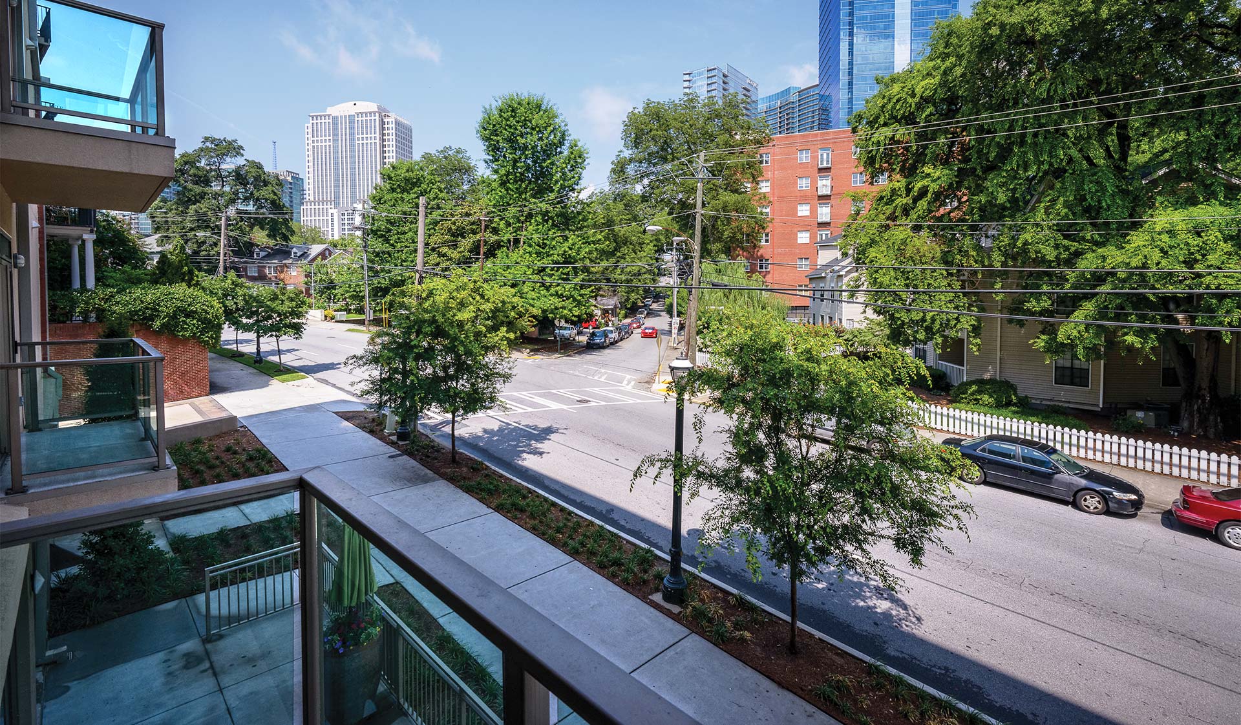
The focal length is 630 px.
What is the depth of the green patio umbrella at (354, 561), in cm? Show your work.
Edges: (351, 527), (338, 607)
True span ≈ 27.8 cm
Apparent span = √((351 - 338)² + (607 - 527)²) = 81 px
Depth = focal length × true span / apparent span = 630 × 27.8 / 81 = 216.2 cm
